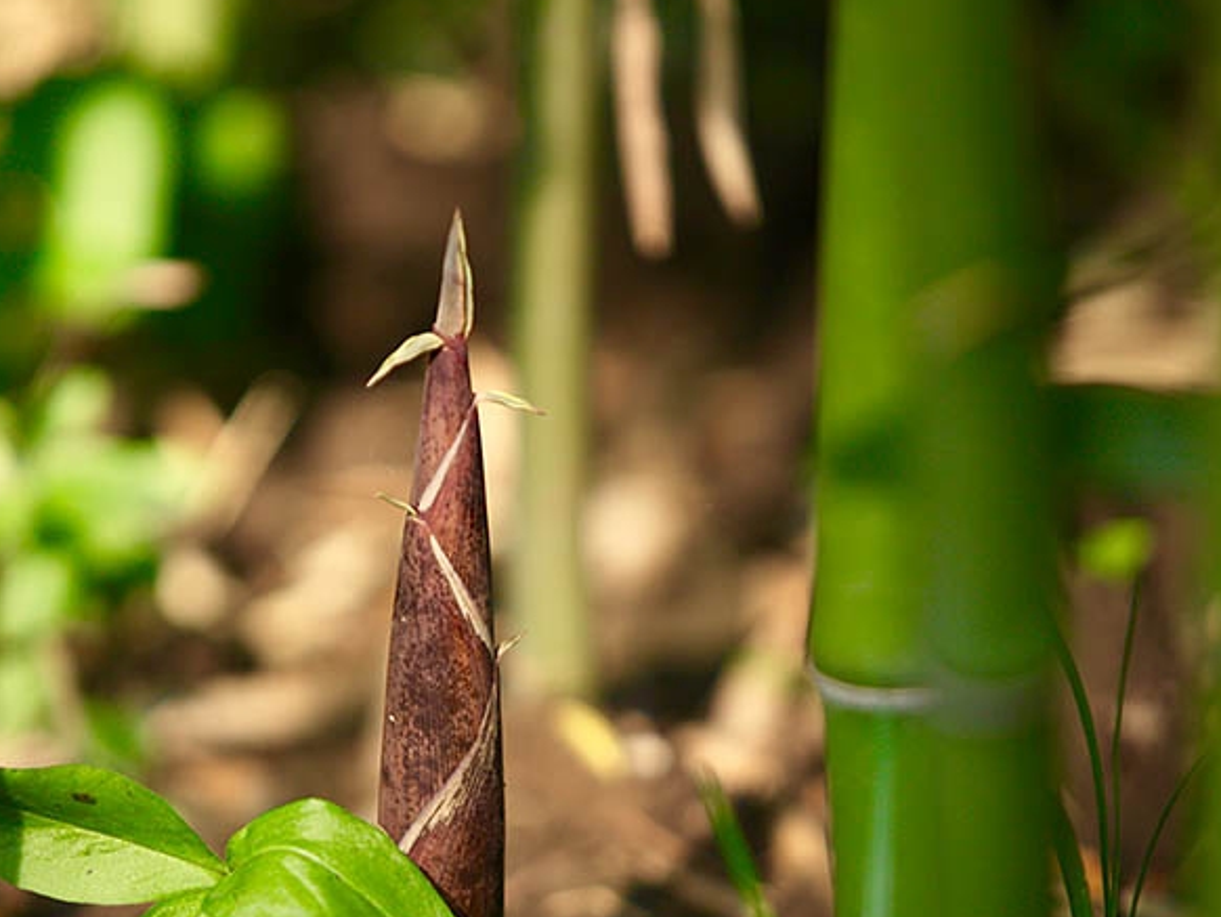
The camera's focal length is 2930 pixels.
Operator: Tell me the distance from the viewpoint to the broad green leaf at (x=70, y=832). Report lengths in mm. Tell me briefly.
Robot: 519 mm, roughly.
Operator: Based on this photo, what's the distance between the pointed tip of bamboo shoot at (x=456, y=286) and pixel (x=947, y=546) in mm? Tell me briefly.
Robot: The distance is about 123 mm.
Operator: Need depth of the purple-brown shoot sheath at (x=443, y=802) from the camera. Report lengths in mm. Tell me briefly.
Robot: 527 mm, roughly.
Operator: Estimate the distance that separates the broad green leaf at (x=70, y=832) and the purple-brown shoot sheath at (x=443, y=802). Report lengths in mm. Tell me briefly.
Robot: That's roughly 67 mm.
Operator: If you measured straight from pixel (x=980, y=122) to pixel (x=964, y=536) with a ruler, what would you get in mm? Tell me briefly.
Robot: 58 mm
